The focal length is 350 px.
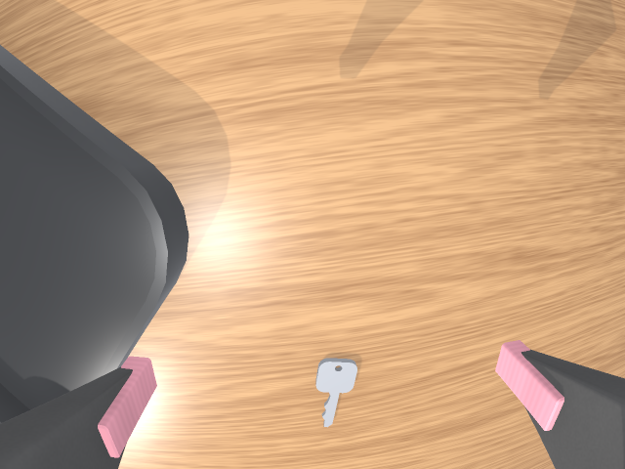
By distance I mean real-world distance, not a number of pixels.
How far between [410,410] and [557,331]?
0.114 m

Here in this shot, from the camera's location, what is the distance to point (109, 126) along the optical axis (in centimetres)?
14.8

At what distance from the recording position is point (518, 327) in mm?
188

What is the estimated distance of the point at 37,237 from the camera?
0.507 feet

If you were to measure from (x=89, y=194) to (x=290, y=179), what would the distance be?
0.104m

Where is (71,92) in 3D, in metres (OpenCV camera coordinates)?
(-0.125, -0.075, 0.142)

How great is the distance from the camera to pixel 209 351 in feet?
0.584

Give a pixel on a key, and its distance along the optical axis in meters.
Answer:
(335, 382), 0.183 meters

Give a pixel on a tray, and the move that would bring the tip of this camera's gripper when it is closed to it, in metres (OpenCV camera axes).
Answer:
(13, 221), offset (-0.180, -0.044, 0.066)

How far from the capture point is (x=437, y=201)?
0.167m

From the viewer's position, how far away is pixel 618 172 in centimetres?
17.1

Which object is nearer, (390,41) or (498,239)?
(390,41)

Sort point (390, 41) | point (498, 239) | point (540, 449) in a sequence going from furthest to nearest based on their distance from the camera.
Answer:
point (540, 449) → point (498, 239) → point (390, 41)

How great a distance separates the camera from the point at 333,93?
0.500 ft

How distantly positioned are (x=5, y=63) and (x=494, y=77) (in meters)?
0.255

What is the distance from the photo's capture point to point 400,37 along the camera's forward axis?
0.485 ft

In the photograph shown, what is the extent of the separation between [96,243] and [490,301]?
220 millimetres

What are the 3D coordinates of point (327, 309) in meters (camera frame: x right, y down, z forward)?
(0.008, 0.038, 0.176)
